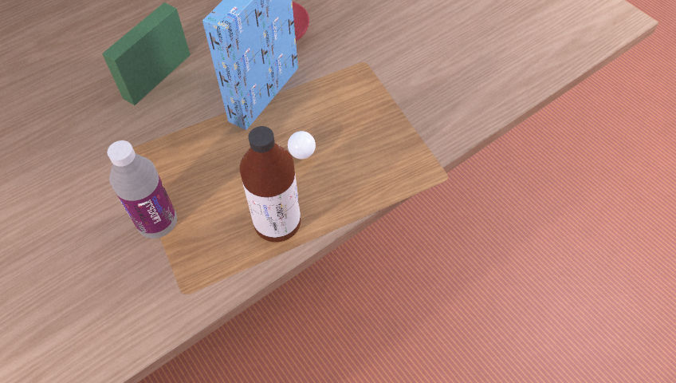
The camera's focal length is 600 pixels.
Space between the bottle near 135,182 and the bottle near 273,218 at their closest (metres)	0.113
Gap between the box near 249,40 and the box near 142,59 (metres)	0.147
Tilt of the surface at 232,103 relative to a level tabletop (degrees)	90
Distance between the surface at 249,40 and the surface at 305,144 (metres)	0.171
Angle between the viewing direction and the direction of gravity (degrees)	33
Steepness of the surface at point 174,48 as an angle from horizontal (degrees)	90
